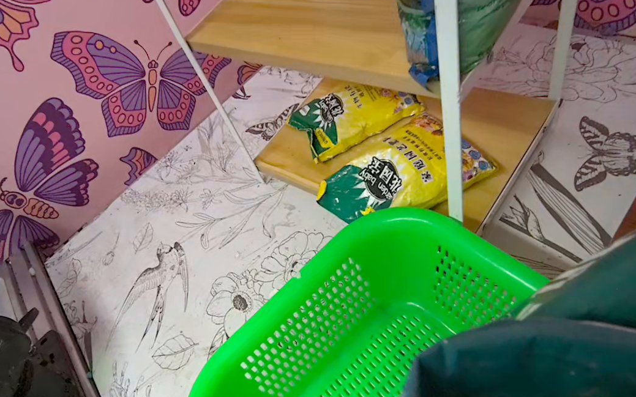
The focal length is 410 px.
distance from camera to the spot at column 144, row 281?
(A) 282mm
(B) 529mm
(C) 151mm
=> (B)
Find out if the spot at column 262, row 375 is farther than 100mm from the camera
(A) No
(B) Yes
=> (B)
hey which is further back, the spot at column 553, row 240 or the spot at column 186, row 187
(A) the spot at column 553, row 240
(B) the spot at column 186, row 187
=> (B)
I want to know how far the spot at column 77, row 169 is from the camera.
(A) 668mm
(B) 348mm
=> (A)
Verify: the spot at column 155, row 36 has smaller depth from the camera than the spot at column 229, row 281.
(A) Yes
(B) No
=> (B)
